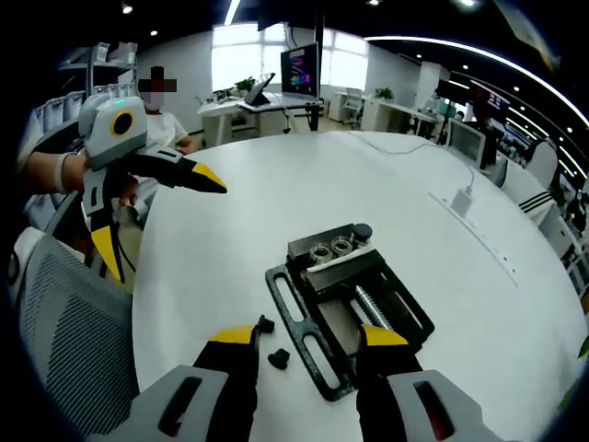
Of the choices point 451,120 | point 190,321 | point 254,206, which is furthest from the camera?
point 451,120

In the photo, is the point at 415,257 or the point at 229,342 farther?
the point at 415,257

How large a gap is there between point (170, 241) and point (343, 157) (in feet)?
1.390

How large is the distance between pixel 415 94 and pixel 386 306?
240.35 inches

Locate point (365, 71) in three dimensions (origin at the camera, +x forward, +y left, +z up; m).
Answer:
(3.294, -1.481, 3.877)

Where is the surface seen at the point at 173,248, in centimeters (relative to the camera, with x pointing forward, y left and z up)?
(22.7, 18.1, -2.0)

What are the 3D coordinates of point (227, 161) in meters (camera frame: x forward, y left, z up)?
(0.431, 0.187, 0.176)

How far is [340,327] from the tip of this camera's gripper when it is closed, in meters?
0.037

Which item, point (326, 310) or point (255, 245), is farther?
point (255, 245)

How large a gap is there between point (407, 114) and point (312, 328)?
437.3cm

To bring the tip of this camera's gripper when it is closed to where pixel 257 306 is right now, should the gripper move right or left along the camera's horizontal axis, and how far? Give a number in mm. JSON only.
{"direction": "left", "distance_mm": 51}

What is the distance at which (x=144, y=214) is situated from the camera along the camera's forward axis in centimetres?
64.4

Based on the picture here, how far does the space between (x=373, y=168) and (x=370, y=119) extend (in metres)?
3.681

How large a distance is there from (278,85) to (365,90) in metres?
2.100

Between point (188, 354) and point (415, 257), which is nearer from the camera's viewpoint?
point (188, 354)

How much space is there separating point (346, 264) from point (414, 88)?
607.6 centimetres

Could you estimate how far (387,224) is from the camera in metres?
0.281

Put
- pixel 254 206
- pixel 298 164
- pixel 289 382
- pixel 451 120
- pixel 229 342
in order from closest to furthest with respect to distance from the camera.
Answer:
pixel 229 342
pixel 289 382
pixel 254 206
pixel 298 164
pixel 451 120

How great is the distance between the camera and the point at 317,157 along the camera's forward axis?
0.456m

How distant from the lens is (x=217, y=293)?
188mm

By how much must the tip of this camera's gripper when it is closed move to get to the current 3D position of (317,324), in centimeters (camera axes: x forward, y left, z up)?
(4.0, -0.8, -2.2)

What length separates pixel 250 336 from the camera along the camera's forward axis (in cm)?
8.9

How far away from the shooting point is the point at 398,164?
1.546 ft

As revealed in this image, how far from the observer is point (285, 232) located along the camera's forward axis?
260 mm

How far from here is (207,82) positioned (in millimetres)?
2752

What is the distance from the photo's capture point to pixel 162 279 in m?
0.190

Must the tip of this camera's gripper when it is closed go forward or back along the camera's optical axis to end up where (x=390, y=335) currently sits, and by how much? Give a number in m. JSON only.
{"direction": "back", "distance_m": 0.043}
